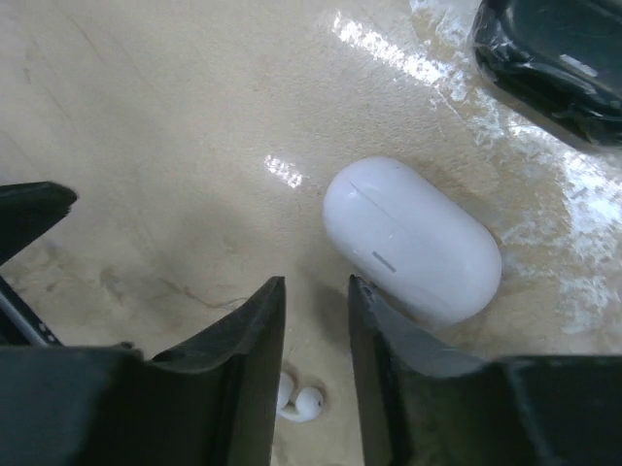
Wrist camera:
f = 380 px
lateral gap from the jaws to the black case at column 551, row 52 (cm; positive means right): 6.3
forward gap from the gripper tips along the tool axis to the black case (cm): 2.0
